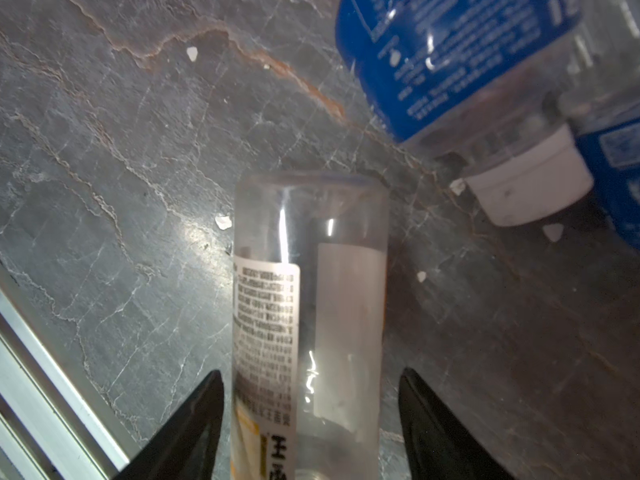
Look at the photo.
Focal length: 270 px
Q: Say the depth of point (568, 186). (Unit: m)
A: That's 0.085 meters.
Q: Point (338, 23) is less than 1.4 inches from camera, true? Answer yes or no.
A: no
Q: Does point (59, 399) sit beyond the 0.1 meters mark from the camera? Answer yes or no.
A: yes
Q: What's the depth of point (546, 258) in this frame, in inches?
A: The camera is 5.2 inches from point (546, 258).
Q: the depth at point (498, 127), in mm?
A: Maybe 82 millimeters.
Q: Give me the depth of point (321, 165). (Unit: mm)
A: Its depth is about 132 millimeters.
